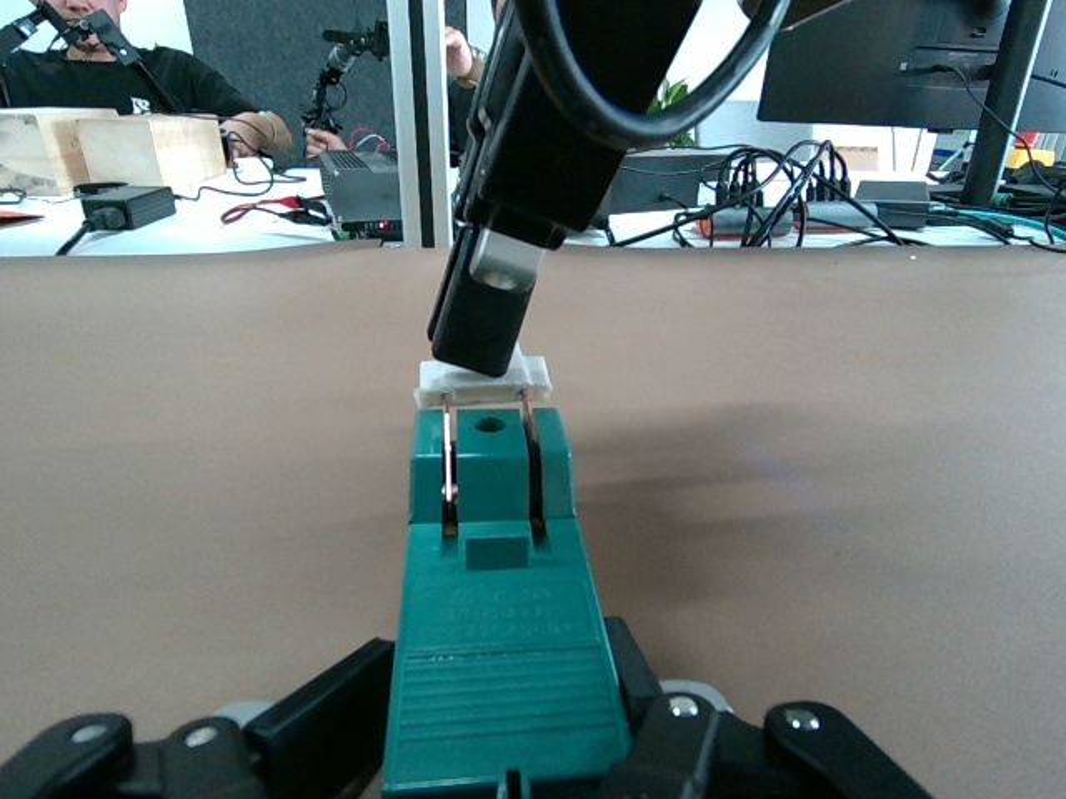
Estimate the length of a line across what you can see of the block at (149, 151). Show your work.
Actual size ≈ 18.8 cm
Edge pixels: (82, 151), (222, 151)
Apparent size = 222 - 82 = 140 px
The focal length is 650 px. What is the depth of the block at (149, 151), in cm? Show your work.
Depth = focal length * actual size / apparent size = 650 * 18.8 / 140 = 87.3 cm
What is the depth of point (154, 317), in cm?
38.6
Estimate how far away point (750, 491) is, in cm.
22.9
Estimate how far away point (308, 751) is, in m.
0.104
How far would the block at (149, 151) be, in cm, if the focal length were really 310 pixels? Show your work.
Depth = focal length * actual size / apparent size = 310 * 18.8 / 140 = 41.6 cm
